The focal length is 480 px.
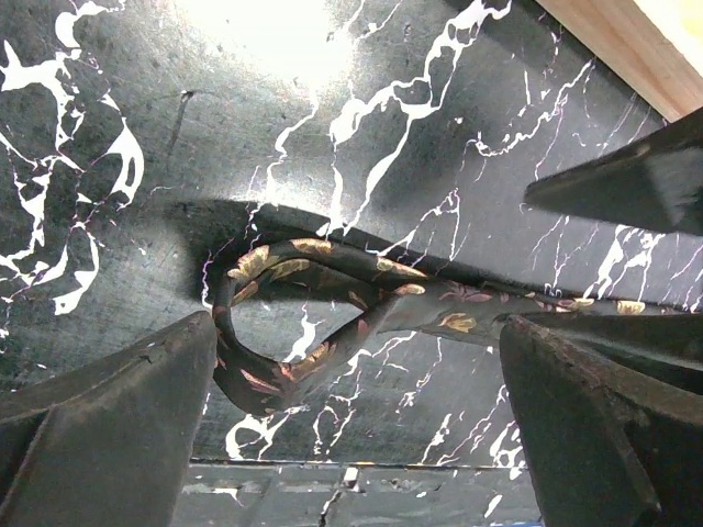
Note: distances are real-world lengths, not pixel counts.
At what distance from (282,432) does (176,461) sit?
0.148 m

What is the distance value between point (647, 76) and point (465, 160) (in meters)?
0.102

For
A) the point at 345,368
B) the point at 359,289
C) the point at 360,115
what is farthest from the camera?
the point at 345,368

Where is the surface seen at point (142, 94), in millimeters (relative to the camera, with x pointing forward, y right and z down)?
(169, -74, -59)

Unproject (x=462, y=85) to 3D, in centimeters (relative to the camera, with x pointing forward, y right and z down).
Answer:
(21.8, 5.2, -8.2)

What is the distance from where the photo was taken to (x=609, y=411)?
0.083 m

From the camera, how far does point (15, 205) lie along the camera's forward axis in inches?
6.59

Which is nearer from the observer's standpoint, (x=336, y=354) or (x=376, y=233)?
(x=336, y=354)

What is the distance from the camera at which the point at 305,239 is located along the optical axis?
21.0cm

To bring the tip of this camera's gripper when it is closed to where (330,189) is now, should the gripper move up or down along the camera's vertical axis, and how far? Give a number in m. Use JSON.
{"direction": "up", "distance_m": 0.052}

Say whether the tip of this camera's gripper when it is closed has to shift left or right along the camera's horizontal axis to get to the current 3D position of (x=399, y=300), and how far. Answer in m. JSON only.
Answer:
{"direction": "right", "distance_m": 0.021}

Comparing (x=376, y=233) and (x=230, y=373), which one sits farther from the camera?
(x=376, y=233)

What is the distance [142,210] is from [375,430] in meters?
0.190

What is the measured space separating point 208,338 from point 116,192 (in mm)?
74

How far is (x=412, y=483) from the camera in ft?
1.093

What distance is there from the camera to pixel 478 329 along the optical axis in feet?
0.875

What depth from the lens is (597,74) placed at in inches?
9.70

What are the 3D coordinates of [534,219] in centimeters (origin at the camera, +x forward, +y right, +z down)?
(27.2, 10.6, -2.6)

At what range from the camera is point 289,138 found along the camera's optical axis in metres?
0.196

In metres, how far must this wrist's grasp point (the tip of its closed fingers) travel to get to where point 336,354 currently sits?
0.035

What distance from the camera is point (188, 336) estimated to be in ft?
0.421

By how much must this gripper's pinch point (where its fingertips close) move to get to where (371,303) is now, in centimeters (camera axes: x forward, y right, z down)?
(7.9, 0.8, 0.0)

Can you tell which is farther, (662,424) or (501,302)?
(501,302)

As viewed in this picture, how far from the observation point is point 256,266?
0.195 m

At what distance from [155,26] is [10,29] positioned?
0.137ft

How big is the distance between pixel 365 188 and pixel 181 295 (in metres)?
0.094

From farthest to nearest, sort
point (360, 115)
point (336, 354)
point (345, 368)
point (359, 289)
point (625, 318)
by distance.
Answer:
point (345, 368) → point (359, 289) → point (360, 115) → point (336, 354) → point (625, 318)
